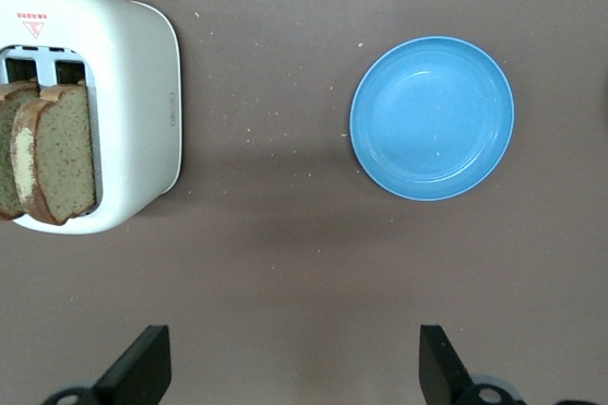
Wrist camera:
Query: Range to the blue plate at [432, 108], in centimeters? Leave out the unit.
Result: 52.1
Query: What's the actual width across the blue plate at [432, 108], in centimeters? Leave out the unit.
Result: 19.8
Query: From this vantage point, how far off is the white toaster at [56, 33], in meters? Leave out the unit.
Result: 0.345
